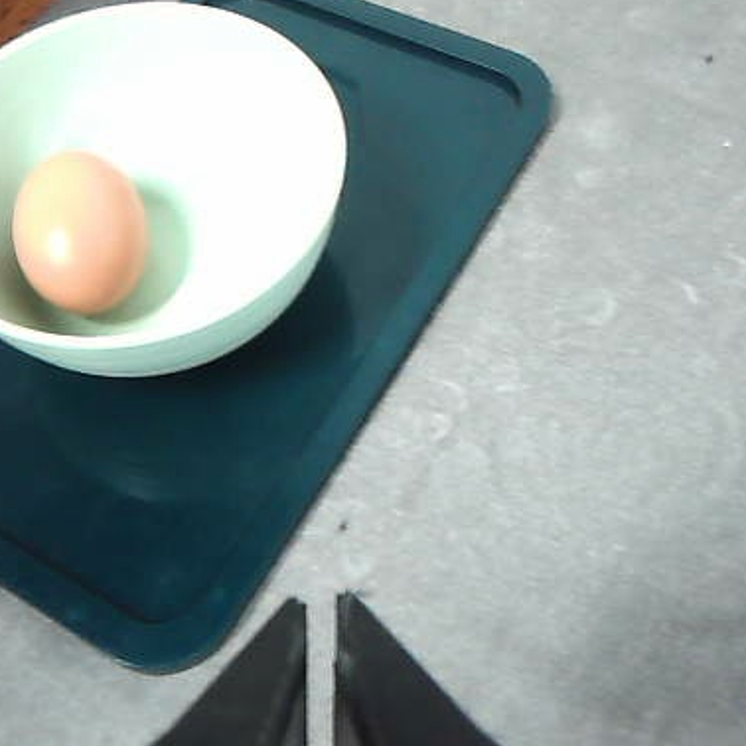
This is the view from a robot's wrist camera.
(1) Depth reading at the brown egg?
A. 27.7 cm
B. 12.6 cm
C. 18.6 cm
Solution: A
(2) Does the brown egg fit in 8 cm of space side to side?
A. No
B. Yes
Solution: B
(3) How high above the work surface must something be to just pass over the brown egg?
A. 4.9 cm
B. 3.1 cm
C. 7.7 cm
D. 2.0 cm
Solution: A
